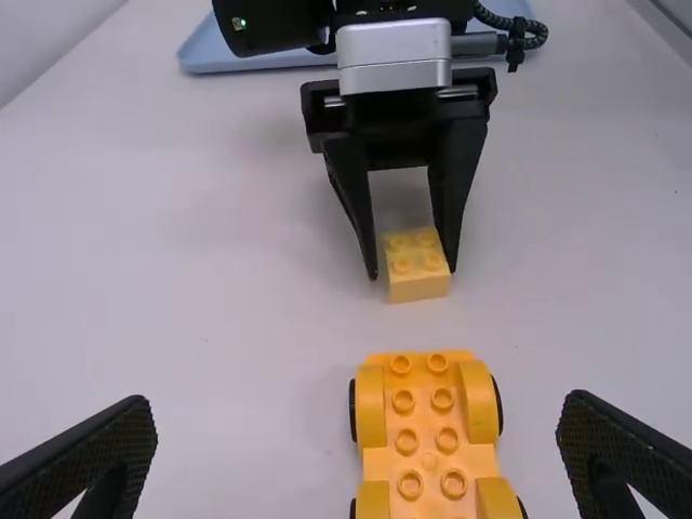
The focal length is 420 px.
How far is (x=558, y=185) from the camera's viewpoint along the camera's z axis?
286mm

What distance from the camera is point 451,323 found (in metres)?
0.22

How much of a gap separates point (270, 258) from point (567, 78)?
317 mm

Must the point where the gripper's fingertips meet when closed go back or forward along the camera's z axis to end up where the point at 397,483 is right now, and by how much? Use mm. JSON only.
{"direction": "forward", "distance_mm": 61}

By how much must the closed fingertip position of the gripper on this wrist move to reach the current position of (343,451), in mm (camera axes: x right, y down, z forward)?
(-6, 48, 91)

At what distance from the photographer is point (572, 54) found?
40.7cm

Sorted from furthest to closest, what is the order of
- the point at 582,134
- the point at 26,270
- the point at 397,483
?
the point at 582,134 > the point at 26,270 > the point at 397,483

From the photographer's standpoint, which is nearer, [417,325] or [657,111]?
[417,325]

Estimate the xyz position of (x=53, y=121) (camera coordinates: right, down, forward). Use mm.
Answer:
(-294, -138, 406)

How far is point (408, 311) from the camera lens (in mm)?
230

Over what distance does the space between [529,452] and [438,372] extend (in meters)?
0.05

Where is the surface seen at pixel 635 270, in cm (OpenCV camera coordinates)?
(15.7, 0.4, 23.5)

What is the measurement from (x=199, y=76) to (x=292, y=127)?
0.16m

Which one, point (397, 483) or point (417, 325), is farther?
point (417, 325)

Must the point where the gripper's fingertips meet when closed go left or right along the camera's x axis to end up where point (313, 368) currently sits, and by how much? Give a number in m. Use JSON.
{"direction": "left", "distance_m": 0.022}

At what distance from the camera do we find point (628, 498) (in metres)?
0.08

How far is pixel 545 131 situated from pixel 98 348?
0.34 meters

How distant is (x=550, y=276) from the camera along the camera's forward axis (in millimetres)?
238

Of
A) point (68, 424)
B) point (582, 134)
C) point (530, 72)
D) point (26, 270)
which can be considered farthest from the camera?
point (530, 72)

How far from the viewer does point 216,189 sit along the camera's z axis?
1.029 ft

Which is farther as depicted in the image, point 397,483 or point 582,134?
point 582,134

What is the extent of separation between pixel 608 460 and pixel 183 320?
21.6 cm

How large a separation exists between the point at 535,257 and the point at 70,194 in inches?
13.43

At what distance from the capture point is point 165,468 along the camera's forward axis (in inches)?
7.35

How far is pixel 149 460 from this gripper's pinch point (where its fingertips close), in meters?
0.05

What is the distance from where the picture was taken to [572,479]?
3.53 inches

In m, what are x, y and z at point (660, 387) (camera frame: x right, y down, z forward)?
(0.140, 0.057, 0.192)
